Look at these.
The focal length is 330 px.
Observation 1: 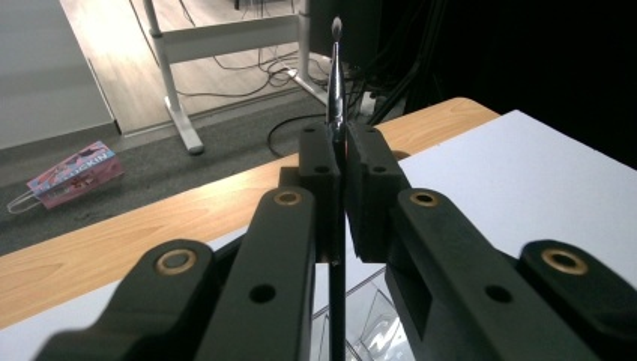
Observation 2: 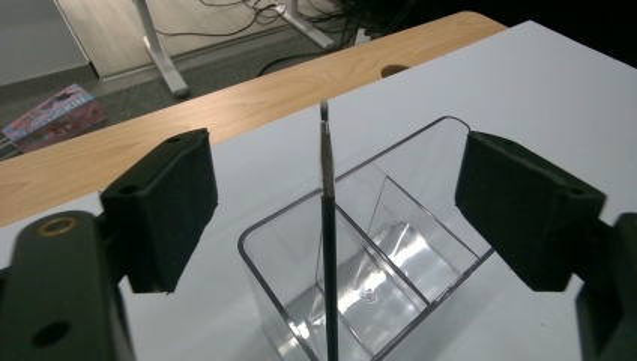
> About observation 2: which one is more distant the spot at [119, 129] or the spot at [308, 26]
The spot at [308, 26].
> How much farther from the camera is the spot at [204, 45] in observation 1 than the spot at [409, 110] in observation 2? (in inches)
45.6 inches.
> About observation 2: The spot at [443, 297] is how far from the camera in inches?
~4.5 inches.
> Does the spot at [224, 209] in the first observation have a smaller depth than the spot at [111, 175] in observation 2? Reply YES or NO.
NO.
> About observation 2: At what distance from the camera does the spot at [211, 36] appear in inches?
~66.5 inches.
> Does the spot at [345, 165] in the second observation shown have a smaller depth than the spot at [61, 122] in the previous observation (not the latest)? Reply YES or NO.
YES.
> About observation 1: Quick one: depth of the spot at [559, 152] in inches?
~18.1 inches.
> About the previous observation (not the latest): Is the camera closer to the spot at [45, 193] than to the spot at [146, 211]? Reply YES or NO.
NO.
